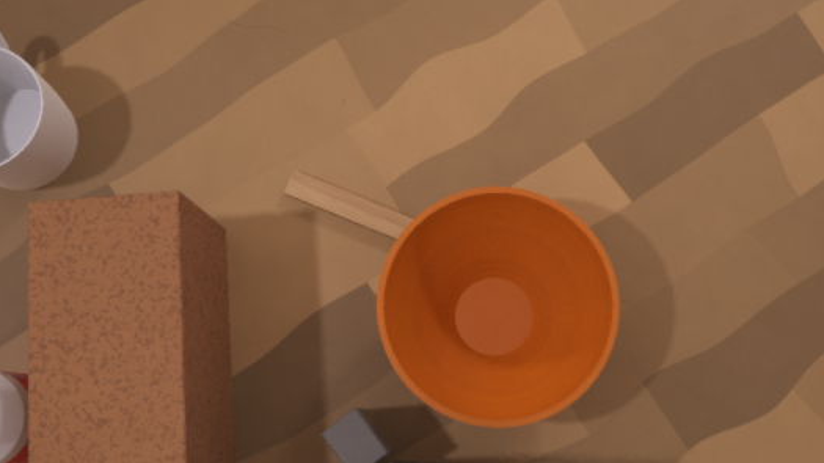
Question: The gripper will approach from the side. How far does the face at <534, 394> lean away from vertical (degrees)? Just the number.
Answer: 31

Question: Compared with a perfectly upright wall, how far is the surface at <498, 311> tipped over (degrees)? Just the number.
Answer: 90

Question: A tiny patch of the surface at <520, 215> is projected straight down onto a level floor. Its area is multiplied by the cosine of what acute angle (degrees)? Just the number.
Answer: 61

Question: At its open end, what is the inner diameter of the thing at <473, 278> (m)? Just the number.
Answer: 0.132

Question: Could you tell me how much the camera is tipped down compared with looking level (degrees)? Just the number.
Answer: 78

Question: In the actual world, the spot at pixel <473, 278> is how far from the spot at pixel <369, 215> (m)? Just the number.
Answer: 0.079

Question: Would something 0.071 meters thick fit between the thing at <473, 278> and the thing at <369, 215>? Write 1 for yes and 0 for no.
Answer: 0

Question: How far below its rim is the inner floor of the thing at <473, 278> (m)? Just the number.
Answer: 0.063

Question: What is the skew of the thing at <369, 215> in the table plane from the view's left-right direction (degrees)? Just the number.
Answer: 23

